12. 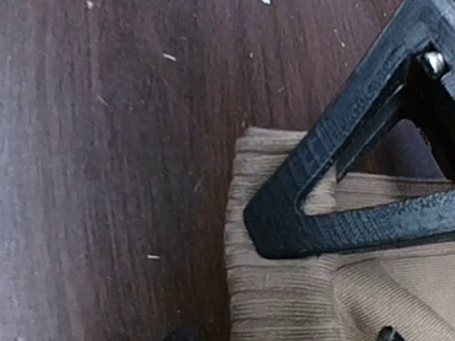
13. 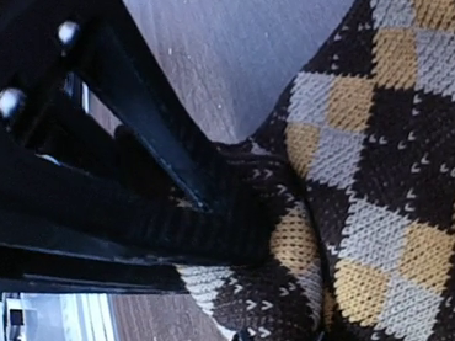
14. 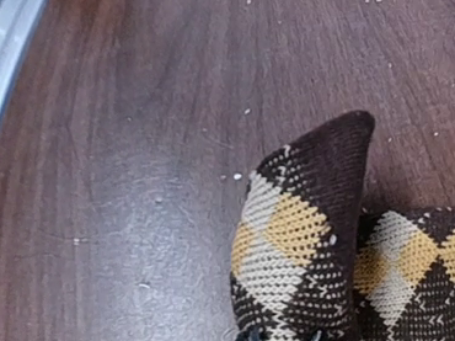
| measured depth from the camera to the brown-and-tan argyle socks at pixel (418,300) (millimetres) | 104 |
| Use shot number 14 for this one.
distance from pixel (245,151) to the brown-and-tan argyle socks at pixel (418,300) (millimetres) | 79 |
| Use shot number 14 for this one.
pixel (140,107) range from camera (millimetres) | 175 |
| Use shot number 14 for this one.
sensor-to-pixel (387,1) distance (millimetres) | 177 |
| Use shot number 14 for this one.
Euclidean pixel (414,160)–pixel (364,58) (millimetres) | 52 |
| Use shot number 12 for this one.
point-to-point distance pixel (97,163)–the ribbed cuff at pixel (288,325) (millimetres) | 68 |
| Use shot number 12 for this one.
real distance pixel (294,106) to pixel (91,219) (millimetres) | 80 |
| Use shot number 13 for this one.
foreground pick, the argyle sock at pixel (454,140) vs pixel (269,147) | argyle sock at pixel (454,140) |
